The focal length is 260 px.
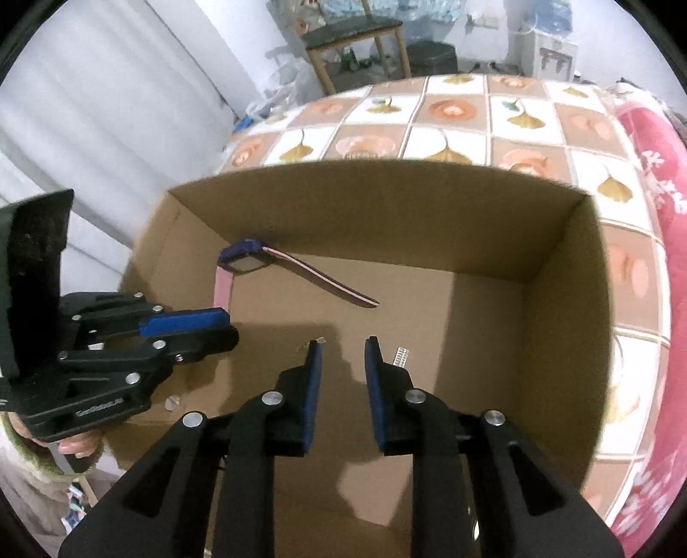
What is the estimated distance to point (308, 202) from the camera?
162 millimetres

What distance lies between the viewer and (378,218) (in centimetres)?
15.7

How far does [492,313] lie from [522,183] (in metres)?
0.110

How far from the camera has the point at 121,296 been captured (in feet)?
0.443

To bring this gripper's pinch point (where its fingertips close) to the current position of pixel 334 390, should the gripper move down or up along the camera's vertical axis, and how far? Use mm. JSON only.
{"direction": "down", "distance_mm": 45}

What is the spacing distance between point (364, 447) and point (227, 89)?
5.543 ft

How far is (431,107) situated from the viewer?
27.6 centimetres

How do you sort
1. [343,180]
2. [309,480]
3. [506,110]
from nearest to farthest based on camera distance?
[343,180] < [309,480] < [506,110]

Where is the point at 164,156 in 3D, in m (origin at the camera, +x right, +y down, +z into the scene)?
(-0.825, -0.598, 0.926)

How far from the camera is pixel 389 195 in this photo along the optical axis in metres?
0.133

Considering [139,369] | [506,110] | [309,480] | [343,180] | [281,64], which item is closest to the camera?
[139,369]

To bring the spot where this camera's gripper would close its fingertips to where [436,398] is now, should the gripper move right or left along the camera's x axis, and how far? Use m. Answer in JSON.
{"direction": "right", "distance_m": 0.030}

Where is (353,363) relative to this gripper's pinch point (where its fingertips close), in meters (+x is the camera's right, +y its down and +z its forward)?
(0.009, 0.024, 0.064)

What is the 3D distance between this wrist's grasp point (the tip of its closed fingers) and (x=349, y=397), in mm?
73

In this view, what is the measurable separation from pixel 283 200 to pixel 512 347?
0.626 feet

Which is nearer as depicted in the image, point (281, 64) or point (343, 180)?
point (343, 180)

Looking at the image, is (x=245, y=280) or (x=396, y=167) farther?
(x=245, y=280)

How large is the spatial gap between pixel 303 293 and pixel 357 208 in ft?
0.334

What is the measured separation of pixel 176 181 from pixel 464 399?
53.52 inches

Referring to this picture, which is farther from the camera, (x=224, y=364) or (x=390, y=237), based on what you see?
(x=224, y=364)

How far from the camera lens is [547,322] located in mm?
115

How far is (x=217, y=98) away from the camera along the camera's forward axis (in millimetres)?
1128

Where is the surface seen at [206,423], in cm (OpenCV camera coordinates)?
(-4.0, 4.2, 6.4)

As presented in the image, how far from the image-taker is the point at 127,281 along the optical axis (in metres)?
0.163

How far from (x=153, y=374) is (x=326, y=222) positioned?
14.2 centimetres

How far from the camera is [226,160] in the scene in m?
0.374

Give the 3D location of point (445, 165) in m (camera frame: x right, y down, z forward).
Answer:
(0.046, -0.052, 0.101)
